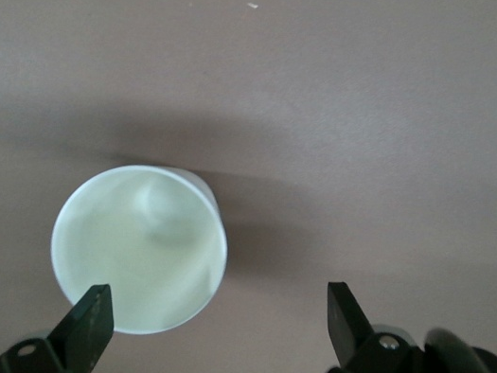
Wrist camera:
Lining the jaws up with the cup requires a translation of 57 millimetres to the left and 1 millimetre up.
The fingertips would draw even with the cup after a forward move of 80 millimetres.
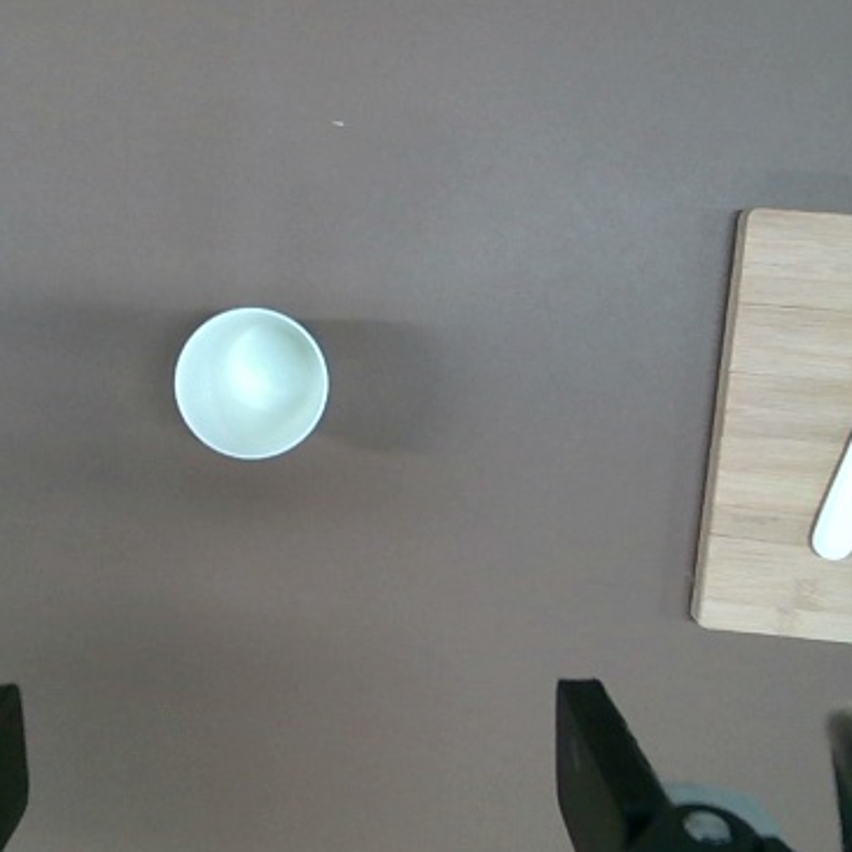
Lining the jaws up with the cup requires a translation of 42 millimetres to the left and 12 millimetres up.
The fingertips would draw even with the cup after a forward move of 377 millimetres.
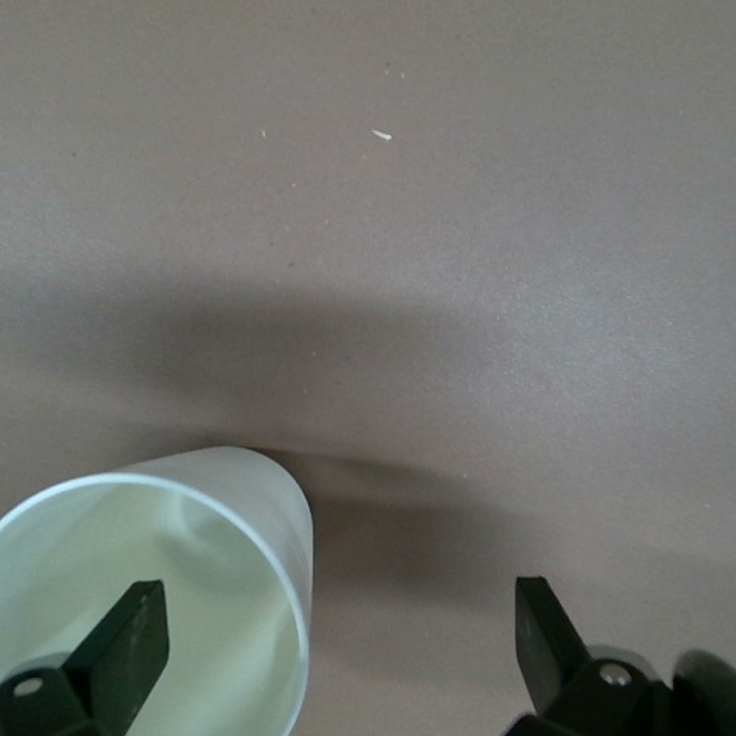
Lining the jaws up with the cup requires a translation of 75 millimetres to the left and 2 millimetres up.
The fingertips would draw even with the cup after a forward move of 25 millimetres.
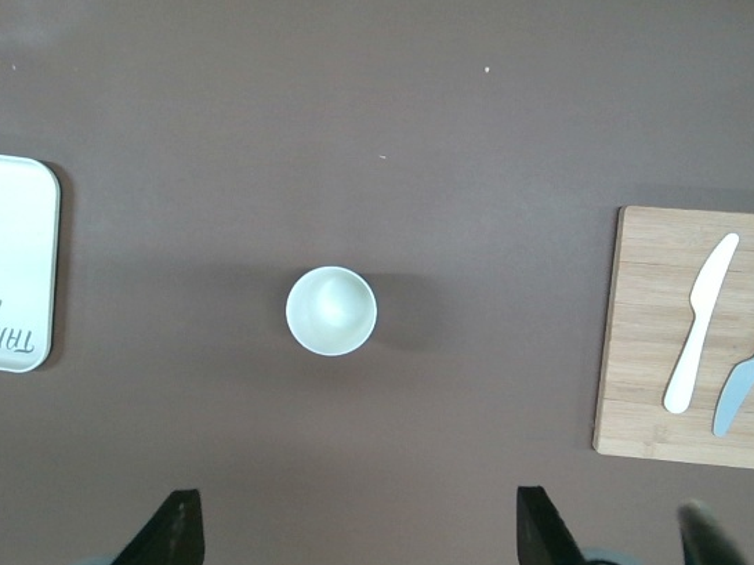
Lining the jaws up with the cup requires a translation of 49 millimetres to the left and 12 millimetres up.
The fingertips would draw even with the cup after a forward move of 378 millimetres.
